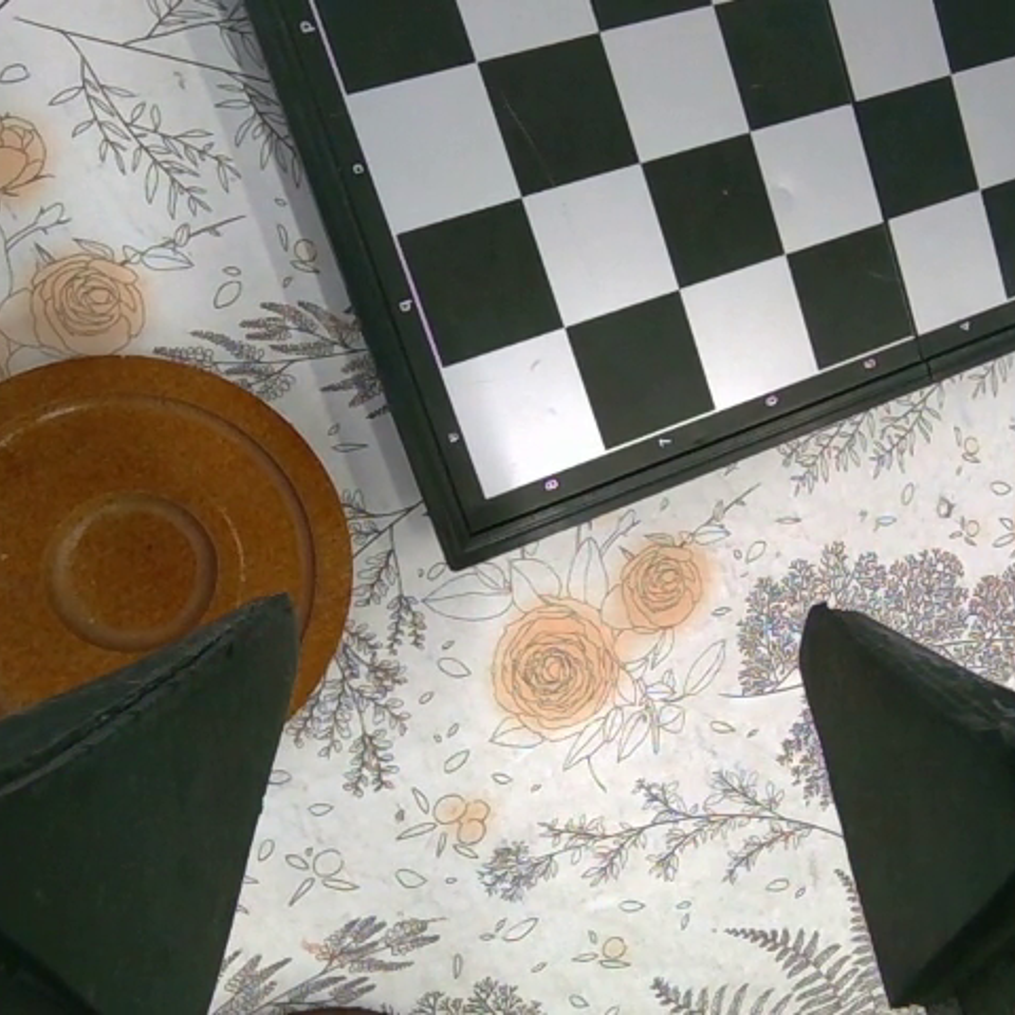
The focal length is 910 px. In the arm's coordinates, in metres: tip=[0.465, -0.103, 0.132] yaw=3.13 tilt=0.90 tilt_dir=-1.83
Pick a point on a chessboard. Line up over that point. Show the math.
Chessboard: at (707, 216)
Going straight down, the gripper lands at: (437, 577)
Error right in the picture ~ 0.072 m
Error up in the picture ~ 0.101 m
Picture right, in the arm's axes = (cos(yaw), sin(yaw)) = (cos(3.13), sin(3.13)) = (-1.000, 0.012)
Picture up, in the arm's axes = (-sin(yaw), cos(yaw)) = (-0.012, -1.000)
Move = error right * picture right + error up * picture up = 0.072 * (-1.000, 0.012) + 0.101 * (-0.012, -1.000) = (-0.073, -0.100) m
New position = tip + move = (0.465, -0.103) + (-0.073, -0.100) = (0.392, -0.203) m
Length of the move = sqrt((-0.073)**2 + (-0.100)**2) = 0.124 m
Lined up before the move (within 0.02 m)? 0.124 >= 0.02, so no
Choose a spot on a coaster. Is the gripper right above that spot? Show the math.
Coaster: at (115, 502)
Going straight down, the gripper lands at: (437, 577)
Error right in the picture ~ -0.083 m
Error up in the picture ~ 0.021 m
Picture right, in the arm's axes = (cos(yaw), sin(yaw)) = (cos(3.13), sin(3.13)) = (-1.000, 0.012)
Picture up, in the arm's axes = (-sin(yaw), cos(yaw)) = (-0.012, -1.000)
Move = error right * picture right + error up * picture up = -0.083 * (-1.000, 0.012) + 0.021 * (-0.012, -1.000) = (0.083, -0.022) m
New position = tip + move = (0.465, -0.103) + (0.083, -0.022) = (0.548, -0.125) m
Length of the move = sqrt(0.083**2 + (-0.022)**2) = 0.086 m
Lined up (within 0.02 m)? 0.086 >= 0.02, so no
